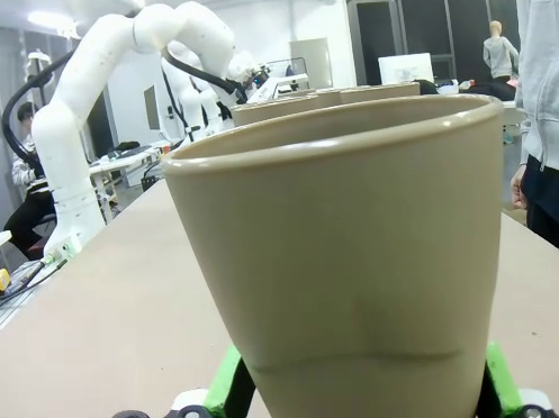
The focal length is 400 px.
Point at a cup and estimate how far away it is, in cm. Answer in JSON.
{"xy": [342, 224], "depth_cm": 6.1}
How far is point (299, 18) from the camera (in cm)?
516.1
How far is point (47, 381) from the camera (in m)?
0.26
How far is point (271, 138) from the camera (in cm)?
11.6
